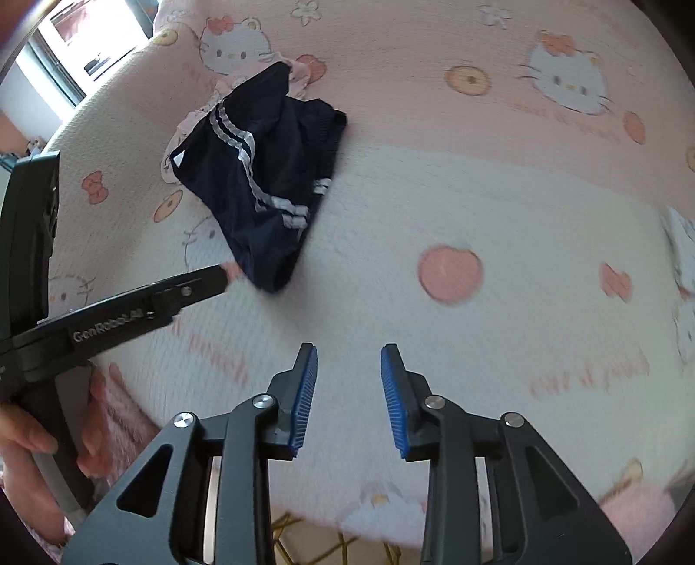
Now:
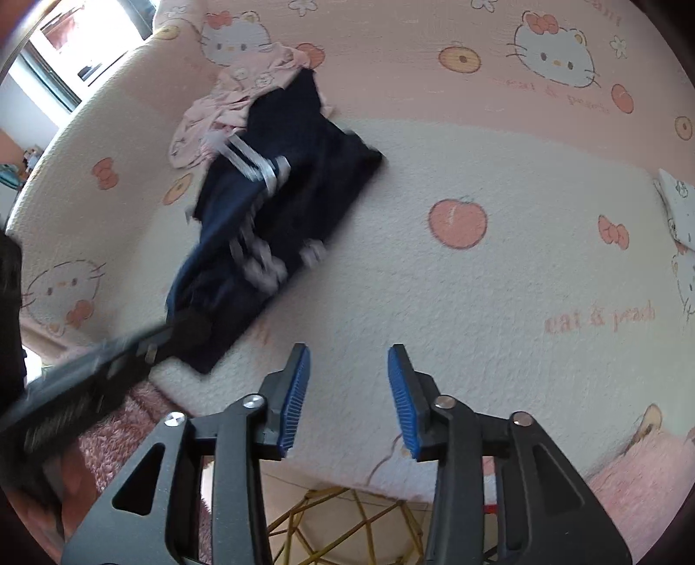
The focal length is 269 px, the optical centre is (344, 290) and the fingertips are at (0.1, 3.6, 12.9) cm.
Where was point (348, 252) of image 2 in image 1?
[329, 300]
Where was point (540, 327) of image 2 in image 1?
[526, 388]
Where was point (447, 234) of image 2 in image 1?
[437, 286]
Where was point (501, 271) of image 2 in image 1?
[491, 327]
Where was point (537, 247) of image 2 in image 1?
[534, 300]
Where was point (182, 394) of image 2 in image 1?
[164, 416]
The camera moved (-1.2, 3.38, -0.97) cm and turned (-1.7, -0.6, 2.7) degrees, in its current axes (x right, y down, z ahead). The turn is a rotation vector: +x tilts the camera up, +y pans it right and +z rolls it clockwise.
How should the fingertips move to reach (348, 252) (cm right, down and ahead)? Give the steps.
Match in image 1: (329, 300)
Lens distortion: small
With the camera's turn undone = (329, 300) rotated by (1.7, 0.6, -2.7) degrees = (332, 293)
Shift in y = 293 - 252 = 41 px
Pixels from centre = 293 - 290 = 3 px
Depth = (focal length · move down - pixels from centre · move ahead) / shift = (269 · 3.38 - 3 · (-0.97)) / 41 = (909.22 - (-2.91)) / 41 = 912.13 / 41 = 22.2 cm
Right of the camera = (x - centre x) · depth / focal length = (348 - 344) · 22.2 / 269 = 0.3 cm
Down from the camera = (y - centre y) · depth / focal length = (252 - 290) · 22.2 / 269 = -3.1 cm
From the fingertips = (right, down, depth) - fingertips = (0.3, -3.1, 22.2) - (0.1, 3.6, 12.9) = (0.2, -6.7, 9.3) cm
Between the fingers? no
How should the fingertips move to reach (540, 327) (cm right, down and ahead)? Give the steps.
Match in image 1: (526, 388)
Lens distortion: too large to triangulate
Depth by eye ≈ 16.7 cm
Right of the camera ≈ 15.2 cm
Down from the camera ≈ 2.9 cm
From the fingertips = (right, down, depth) - fingertips = (15.2, 2.9, 16.7) - (0.1, 3.6, 12.9) = (15.1, -0.7, 3.8) cm
Between the fingers? no
